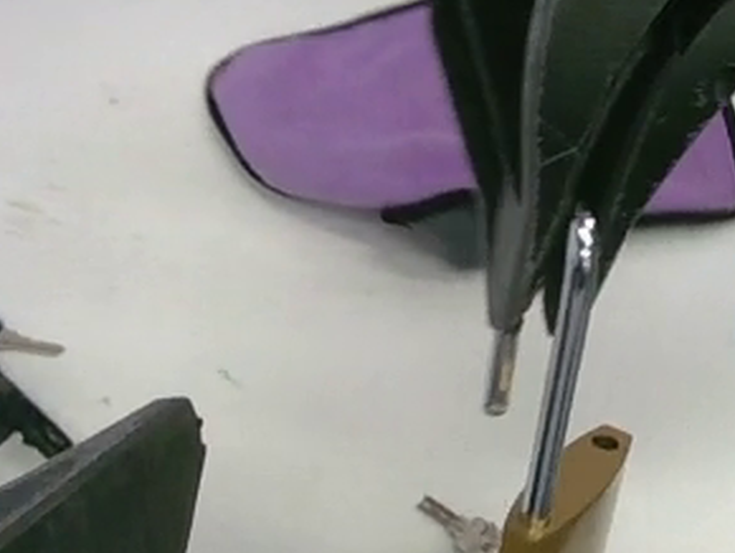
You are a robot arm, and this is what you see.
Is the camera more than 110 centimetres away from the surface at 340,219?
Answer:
no
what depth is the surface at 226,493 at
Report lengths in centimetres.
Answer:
around 45 centimetres
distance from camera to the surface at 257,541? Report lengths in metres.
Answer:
around 0.43 metres
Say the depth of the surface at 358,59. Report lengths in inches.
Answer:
around 25 inches
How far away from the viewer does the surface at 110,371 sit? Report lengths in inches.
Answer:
around 20 inches
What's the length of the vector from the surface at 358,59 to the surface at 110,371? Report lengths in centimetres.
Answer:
around 25 centimetres
